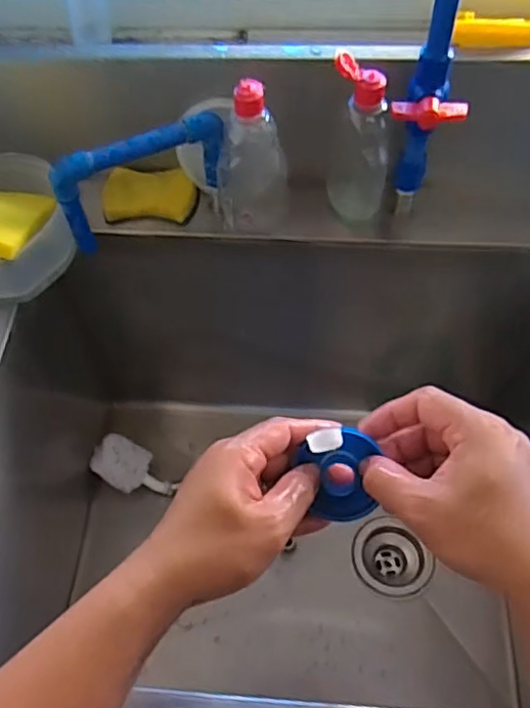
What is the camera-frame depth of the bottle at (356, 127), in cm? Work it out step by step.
Edges: (364, 67), (354, 224)
True size parallel to the image plane: about 16.0 cm
Size in pixels = sqrt((364 - 354)^2 + (224 - 67)^2) = 157 px
Focal length: about 630 px
Depth = focal length * true size / size in pixels = 630 * 16.0 / 157 = 64.2 cm
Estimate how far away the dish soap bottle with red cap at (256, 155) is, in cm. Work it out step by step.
Edges: (252, 78), (251, 231)
True size parallel to the image plane: about 15.8 cm
Size in pixels = sqrt((252 - 251)^2 + (231 - 78)^2) = 153 px
Depth = focal length * true size / size in pixels = 630 * 15.8 / 153 = 65.1 cm
